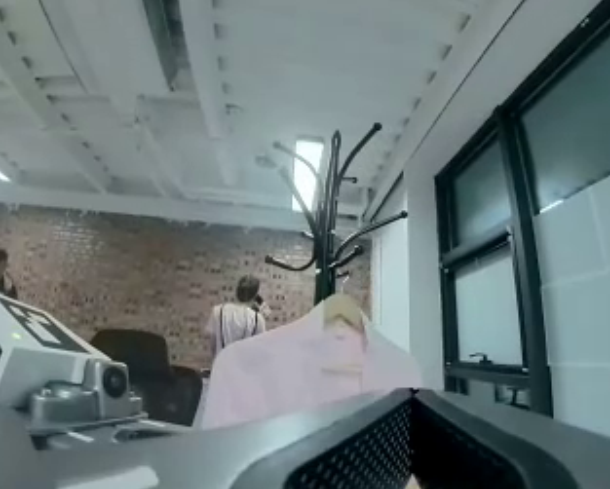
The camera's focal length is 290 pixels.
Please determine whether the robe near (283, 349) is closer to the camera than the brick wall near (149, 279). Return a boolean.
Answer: True
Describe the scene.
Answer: A light pink garment on a wooden hanger is by a black coat stand in an indoor room with a white beamed ceiling. A person stands near a brick wall in the background, and dark-framed windows are on the right. Grey and white equipment and a dark chair are at the left, with a dark mesh-lined part at the bottom edge.
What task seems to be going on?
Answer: The robot seems to be handling clothes, perhaps hanging a garment on a rack or taking it off.
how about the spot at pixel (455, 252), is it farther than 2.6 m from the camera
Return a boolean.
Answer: False
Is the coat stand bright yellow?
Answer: No, the coat stand is black.
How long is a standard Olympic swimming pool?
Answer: An Olympic swimming pool is 50 metres long.
